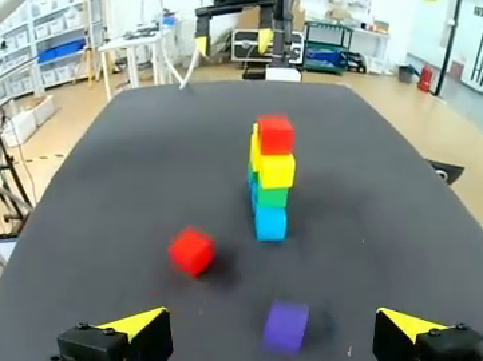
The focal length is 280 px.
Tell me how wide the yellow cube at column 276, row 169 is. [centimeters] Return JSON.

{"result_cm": 3.5}

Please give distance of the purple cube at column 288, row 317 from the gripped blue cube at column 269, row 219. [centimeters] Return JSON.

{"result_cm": 11.5}

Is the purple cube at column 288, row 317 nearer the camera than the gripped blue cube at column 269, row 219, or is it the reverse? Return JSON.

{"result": "purple cube"}

